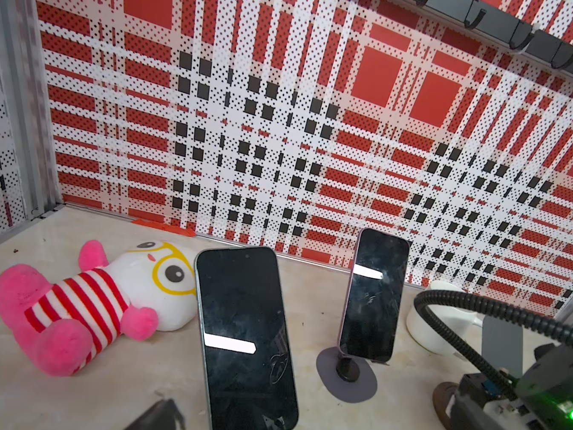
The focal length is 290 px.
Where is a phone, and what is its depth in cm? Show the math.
Position in the image: (245, 341)
Edge pixels: (203, 356), (289, 347)
Span in pixels = √((289 − 203)² + (356 − 347)²) = 86 px
Actual span ≈ 7.0 cm
Distance from the camera = focal length × actual span / span in pixels = 290 × 7.0 / 86 = 23.6 cm
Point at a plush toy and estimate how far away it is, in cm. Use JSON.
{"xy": [132, 297], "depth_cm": 31.2}
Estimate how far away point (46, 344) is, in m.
0.243
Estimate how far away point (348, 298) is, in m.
0.344
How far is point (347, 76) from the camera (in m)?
0.488
